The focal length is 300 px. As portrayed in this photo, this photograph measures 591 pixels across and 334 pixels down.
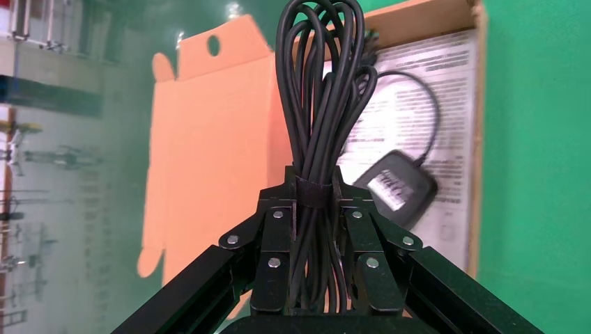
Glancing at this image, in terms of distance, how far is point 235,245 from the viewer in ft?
0.34

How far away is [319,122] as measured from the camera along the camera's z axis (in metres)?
0.14

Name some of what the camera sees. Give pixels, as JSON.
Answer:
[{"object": "white printed sheet", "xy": [446, 90]}, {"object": "data cable", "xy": [323, 104]}, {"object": "mouse", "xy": [396, 189]}]

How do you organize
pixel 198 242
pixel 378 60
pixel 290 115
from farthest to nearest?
pixel 198 242
pixel 378 60
pixel 290 115

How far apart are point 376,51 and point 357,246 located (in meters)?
0.20

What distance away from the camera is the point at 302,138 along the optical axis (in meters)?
0.14

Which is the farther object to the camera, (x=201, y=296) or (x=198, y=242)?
(x=198, y=242)

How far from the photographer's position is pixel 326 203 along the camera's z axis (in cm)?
14.8

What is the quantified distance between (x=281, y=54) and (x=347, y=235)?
85 mm

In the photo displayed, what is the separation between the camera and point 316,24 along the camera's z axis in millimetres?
135

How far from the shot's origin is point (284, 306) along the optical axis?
0.08 meters

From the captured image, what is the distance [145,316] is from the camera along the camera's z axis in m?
0.08

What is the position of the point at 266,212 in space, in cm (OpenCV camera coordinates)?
(-1.2, 1.7, 12.2)

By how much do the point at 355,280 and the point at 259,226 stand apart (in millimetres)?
41

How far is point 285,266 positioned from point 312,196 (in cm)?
5.6

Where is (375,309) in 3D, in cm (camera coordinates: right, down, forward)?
(2.0, 3.6, 7.7)

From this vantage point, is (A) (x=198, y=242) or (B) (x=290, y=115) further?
(A) (x=198, y=242)

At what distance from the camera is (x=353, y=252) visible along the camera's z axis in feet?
0.33
